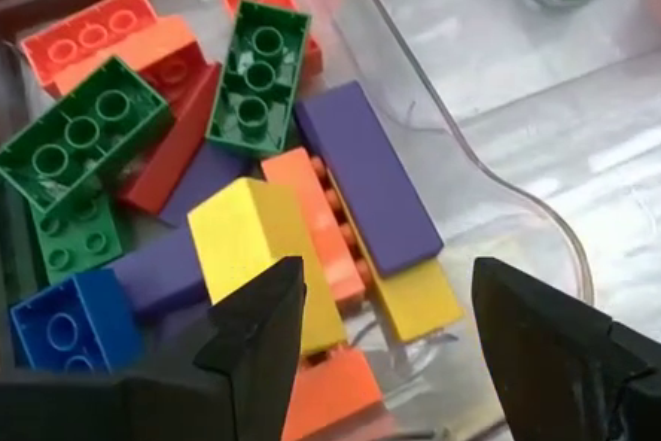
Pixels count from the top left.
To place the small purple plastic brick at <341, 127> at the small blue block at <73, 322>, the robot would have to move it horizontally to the left in the image.
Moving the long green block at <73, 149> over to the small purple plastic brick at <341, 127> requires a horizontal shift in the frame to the right.
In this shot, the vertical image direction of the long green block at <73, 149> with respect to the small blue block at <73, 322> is up.
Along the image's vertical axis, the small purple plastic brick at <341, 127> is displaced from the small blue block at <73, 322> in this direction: up.
